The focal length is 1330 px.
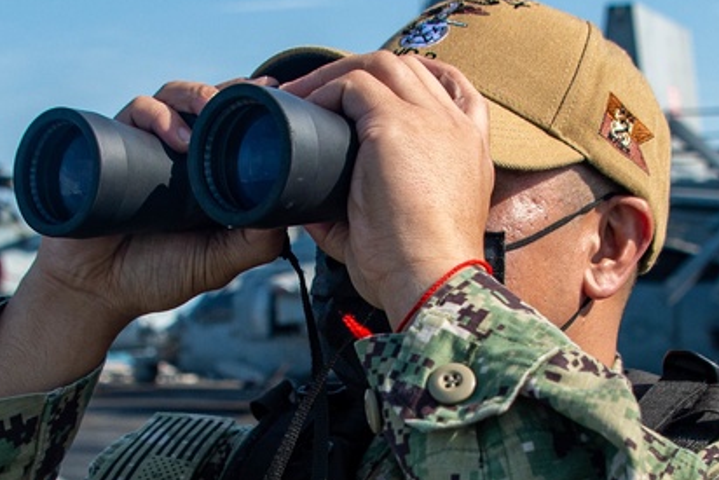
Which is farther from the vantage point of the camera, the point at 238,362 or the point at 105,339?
the point at 238,362

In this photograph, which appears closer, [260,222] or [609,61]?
[260,222]

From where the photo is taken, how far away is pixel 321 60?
1591 mm

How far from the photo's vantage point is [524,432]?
45.2 inches

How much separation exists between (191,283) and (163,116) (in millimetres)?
187

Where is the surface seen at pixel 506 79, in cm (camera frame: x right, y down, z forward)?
(16, -18, 148)

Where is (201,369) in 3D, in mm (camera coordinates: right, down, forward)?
(-2707, 2216, 22696)

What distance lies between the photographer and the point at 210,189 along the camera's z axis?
1337 millimetres

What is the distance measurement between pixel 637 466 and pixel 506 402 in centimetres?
12

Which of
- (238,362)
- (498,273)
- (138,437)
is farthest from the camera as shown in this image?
(238,362)

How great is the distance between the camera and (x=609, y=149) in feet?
4.92

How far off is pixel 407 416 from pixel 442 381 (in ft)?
0.15

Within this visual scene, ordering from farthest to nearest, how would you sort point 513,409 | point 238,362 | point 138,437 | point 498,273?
point 238,362 → point 138,437 → point 498,273 → point 513,409

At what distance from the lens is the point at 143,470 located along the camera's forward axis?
1756 millimetres

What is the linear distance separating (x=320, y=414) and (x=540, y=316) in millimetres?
431

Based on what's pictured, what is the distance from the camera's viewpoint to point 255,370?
21.6 m

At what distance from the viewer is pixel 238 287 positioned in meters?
22.2

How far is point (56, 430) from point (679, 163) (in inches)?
911

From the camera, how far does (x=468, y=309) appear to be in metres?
1.19

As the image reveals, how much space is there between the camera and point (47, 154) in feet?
4.86

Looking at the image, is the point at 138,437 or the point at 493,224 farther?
the point at 138,437

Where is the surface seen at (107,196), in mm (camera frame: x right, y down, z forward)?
(-258, -44, 1370)

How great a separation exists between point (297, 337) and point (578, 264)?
1970 cm
